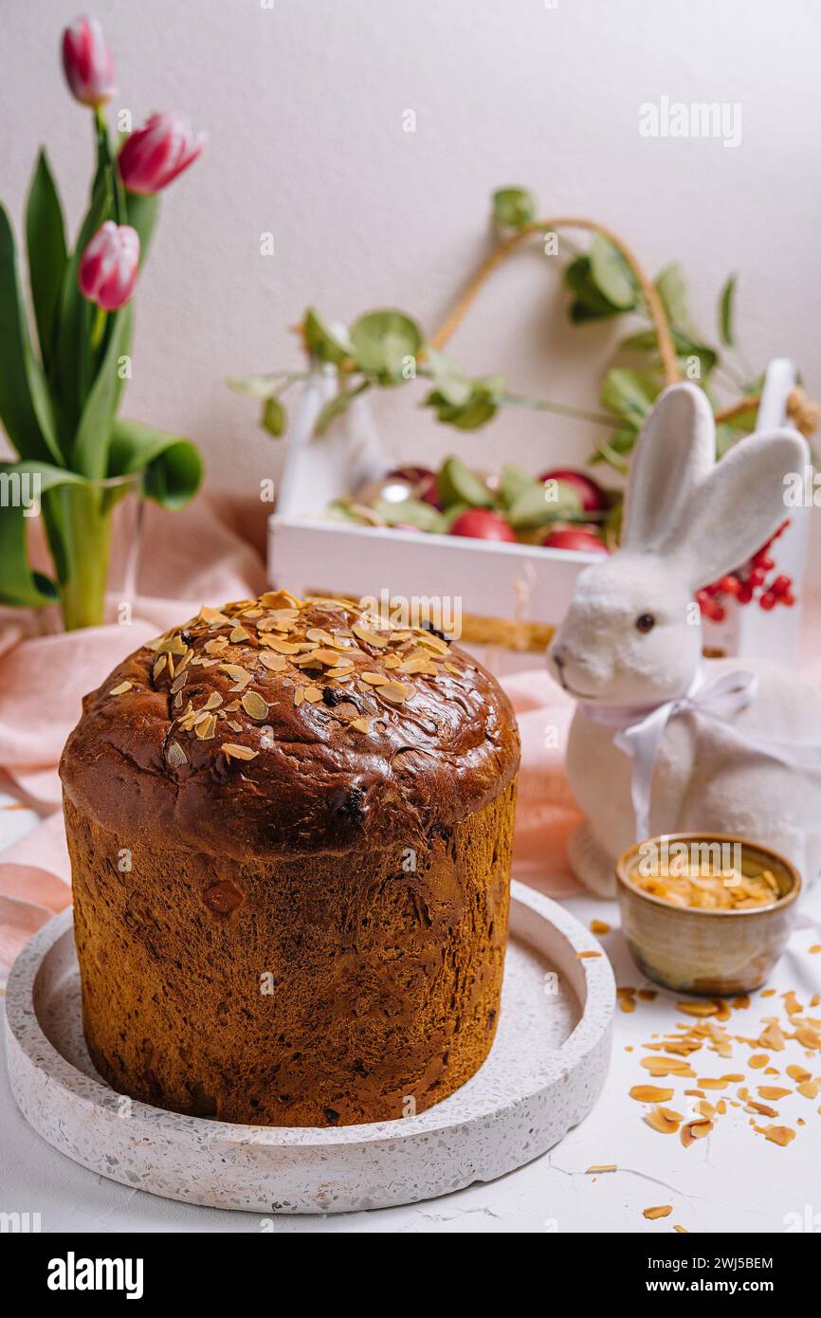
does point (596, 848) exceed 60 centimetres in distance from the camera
Yes.
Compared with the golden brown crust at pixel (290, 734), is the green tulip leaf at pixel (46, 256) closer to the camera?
No.
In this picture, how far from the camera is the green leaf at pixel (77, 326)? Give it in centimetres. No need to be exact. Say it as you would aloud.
Ninety-five centimetres.
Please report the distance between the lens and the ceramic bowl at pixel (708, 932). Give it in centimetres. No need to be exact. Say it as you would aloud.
Seventy-five centimetres.
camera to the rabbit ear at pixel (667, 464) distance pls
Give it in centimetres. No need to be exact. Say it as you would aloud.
Eighty-one centimetres.
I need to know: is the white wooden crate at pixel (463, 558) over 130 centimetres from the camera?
No.
